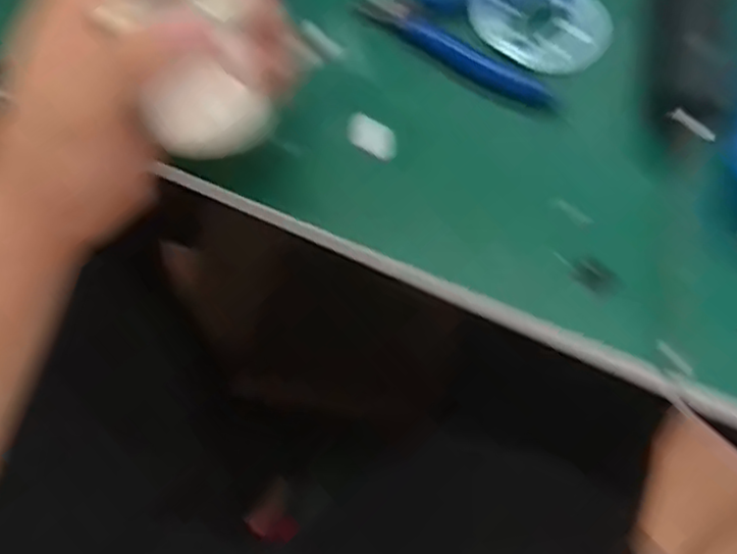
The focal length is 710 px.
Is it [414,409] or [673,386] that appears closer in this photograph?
[673,386]

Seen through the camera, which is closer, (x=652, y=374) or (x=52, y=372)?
(x=652, y=374)

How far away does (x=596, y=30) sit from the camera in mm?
361

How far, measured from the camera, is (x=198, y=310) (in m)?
0.706

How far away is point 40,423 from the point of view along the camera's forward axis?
63.3 cm

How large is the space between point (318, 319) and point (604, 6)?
0.453 metres

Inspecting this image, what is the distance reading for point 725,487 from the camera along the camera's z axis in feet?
2.290

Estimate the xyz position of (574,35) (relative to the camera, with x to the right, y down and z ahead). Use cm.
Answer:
(10.8, -12.6, 36.4)

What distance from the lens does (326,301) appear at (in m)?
0.740

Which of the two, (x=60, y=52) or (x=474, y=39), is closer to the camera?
(x=60, y=52)

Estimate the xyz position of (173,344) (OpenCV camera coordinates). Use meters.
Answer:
(-0.183, 0.063, 0.686)

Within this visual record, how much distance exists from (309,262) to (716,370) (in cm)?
47.7

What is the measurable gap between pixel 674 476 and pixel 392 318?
33.8cm

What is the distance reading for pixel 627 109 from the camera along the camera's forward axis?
343 mm

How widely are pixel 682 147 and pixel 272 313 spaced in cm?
48.0

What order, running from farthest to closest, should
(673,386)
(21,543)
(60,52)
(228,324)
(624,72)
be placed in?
(228,324) → (21,543) → (624,72) → (673,386) → (60,52)

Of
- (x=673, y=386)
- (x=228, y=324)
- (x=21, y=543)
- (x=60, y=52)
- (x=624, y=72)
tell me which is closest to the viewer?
(x=60, y=52)

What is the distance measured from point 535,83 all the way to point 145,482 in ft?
1.667

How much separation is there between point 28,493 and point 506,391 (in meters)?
0.409

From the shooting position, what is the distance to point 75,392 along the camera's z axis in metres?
0.643

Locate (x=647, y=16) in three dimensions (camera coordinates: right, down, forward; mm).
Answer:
(143, -133, 354)

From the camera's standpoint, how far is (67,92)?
0.275 metres

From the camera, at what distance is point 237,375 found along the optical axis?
0.710 meters
